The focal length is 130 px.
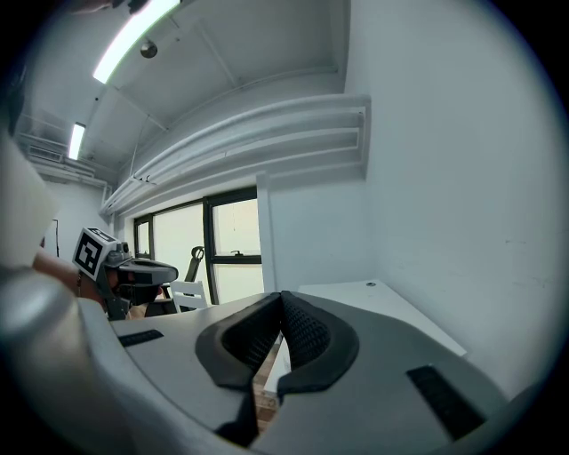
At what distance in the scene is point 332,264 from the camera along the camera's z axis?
111.7 centimetres

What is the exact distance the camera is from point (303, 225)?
1194 millimetres

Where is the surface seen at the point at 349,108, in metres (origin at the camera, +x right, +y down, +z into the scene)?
(0.501, -0.894, 0.780)

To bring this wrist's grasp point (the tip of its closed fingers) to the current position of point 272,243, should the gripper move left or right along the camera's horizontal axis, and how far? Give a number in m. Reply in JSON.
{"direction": "left", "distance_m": 0.104}

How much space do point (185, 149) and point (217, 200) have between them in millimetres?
788

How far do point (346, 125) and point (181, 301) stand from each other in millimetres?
2016

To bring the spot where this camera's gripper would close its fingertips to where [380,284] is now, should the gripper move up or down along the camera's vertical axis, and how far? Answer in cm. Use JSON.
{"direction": "down", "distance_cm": 34.7}

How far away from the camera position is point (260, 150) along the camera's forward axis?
1.251m

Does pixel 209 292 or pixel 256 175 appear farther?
pixel 209 292

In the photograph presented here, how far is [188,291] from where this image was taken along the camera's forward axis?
2.861 ft

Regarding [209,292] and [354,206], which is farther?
[209,292]

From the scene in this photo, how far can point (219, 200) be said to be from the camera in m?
1.672

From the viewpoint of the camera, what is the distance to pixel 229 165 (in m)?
1.387

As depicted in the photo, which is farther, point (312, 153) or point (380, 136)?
point (312, 153)

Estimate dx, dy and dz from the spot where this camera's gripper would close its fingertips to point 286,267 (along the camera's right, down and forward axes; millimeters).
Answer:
(27, 331, 1095)

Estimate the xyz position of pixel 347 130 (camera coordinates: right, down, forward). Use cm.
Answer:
(56.5, -85.9, 100.2)

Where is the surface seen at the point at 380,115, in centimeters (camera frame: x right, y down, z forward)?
(59.3, -68.4, 58.7)

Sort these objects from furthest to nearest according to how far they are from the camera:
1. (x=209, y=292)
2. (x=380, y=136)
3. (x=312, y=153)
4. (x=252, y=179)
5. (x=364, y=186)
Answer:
(x=209, y=292), (x=252, y=179), (x=312, y=153), (x=364, y=186), (x=380, y=136)

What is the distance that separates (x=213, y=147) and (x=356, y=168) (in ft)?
4.441

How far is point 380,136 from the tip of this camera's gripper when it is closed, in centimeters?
105.9

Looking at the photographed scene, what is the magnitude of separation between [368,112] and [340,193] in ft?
2.278

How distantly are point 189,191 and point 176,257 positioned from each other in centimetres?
120.2

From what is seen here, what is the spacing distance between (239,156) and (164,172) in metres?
0.965

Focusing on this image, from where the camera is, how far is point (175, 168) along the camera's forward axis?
1199 mm

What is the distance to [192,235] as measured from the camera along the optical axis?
5.932 feet

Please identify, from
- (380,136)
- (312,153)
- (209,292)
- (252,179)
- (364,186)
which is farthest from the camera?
(209,292)

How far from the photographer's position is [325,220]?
1154 millimetres
